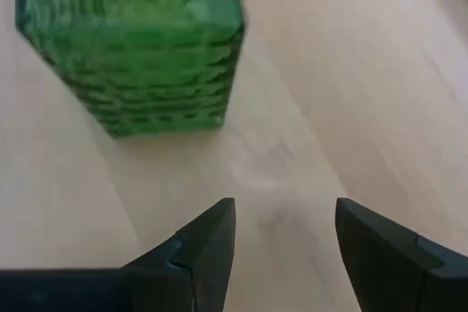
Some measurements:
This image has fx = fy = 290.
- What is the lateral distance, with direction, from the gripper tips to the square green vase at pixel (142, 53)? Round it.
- Left: 4 cm
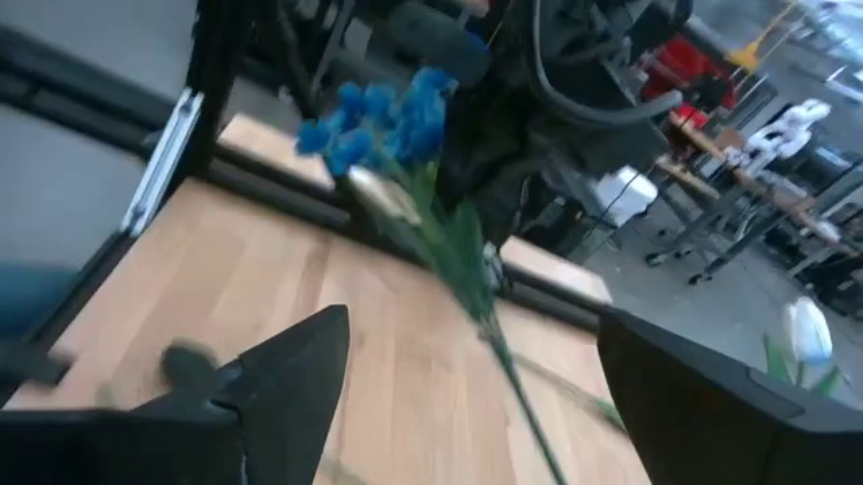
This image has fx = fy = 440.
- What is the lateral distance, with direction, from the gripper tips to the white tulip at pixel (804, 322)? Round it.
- Right: 26 cm
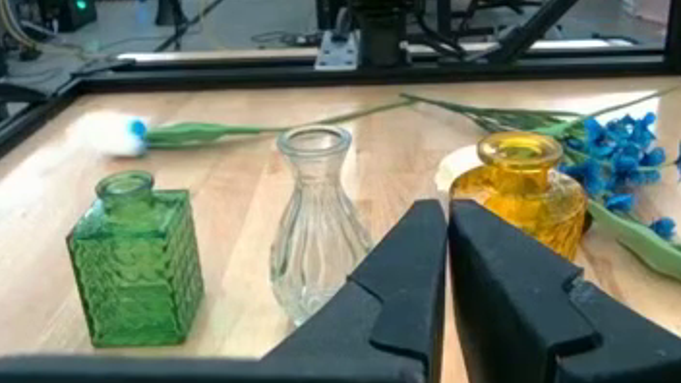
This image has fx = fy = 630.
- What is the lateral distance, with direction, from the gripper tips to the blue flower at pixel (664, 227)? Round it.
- Right: 17 cm
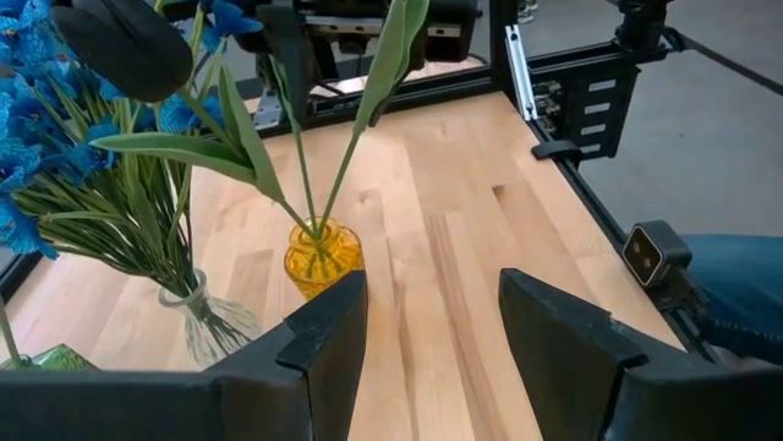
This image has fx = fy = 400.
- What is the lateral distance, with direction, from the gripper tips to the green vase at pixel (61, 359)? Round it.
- Left: 29 cm
